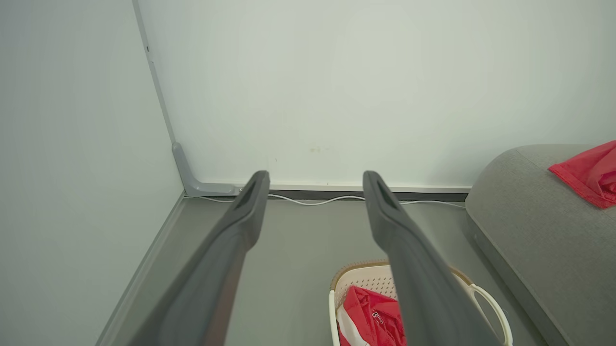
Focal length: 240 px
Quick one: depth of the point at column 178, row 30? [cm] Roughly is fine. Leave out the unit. 50
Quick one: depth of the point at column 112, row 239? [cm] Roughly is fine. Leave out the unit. 41
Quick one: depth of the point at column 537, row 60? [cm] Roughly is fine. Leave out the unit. 56
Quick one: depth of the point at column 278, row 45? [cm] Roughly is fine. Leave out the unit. 53
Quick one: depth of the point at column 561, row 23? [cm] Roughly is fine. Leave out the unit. 51
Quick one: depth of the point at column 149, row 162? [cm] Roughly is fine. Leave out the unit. 53
